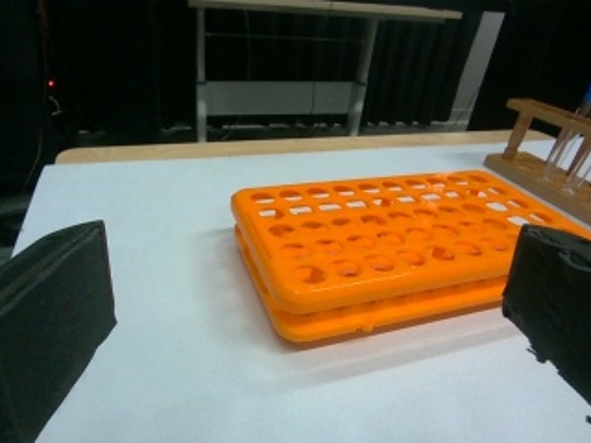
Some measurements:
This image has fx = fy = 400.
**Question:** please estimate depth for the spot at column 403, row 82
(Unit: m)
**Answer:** 2.493 m

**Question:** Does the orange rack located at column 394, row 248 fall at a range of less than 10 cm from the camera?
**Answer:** no

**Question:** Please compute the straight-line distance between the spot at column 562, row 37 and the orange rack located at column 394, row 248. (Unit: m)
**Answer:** 1.374 m

